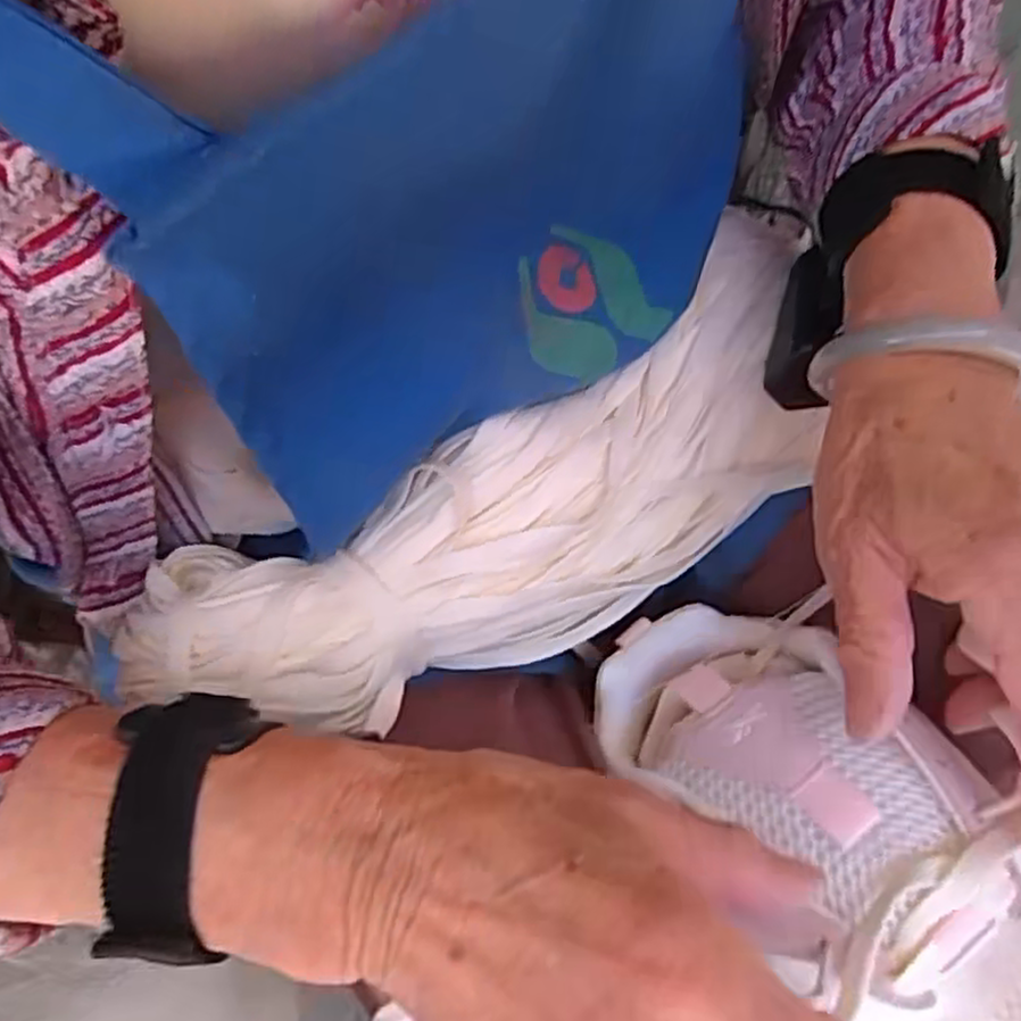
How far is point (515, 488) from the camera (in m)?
0.29
